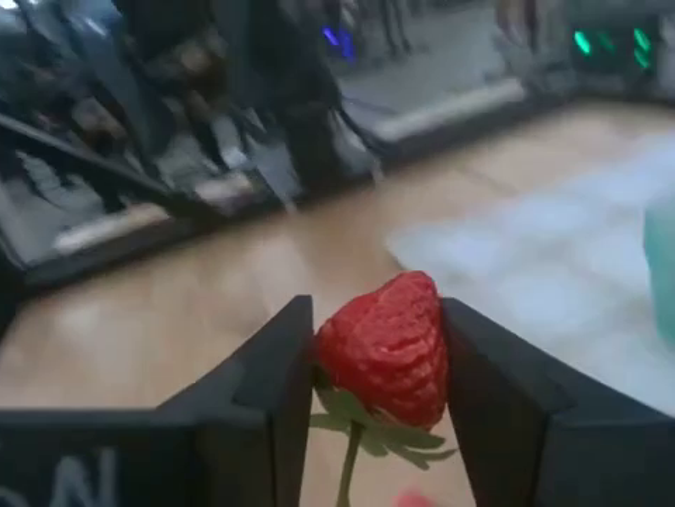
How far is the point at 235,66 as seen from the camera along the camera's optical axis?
0.298 metres

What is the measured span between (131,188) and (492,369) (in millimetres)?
448

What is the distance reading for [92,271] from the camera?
47.3 cm

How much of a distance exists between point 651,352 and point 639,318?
2.6 centimetres

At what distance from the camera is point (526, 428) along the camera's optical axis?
6.5 cm

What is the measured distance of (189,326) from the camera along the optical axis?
36.0 cm

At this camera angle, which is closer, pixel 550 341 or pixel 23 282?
pixel 550 341

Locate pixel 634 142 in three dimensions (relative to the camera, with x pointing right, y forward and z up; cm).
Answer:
(29.0, 44.4, 10.8)

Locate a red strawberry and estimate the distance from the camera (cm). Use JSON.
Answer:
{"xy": [383, 349], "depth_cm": 9.8}

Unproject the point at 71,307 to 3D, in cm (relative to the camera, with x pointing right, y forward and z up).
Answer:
(-25.9, 43.5, -5.3)

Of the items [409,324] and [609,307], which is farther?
[609,307]

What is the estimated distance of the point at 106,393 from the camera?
0.311 metres

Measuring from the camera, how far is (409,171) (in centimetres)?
53.0

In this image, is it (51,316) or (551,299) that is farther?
(51,316)

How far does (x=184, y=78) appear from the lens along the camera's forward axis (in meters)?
0.297

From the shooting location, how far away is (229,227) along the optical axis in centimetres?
50.2

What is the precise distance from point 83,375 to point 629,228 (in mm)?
412

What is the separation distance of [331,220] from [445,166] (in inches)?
5.99
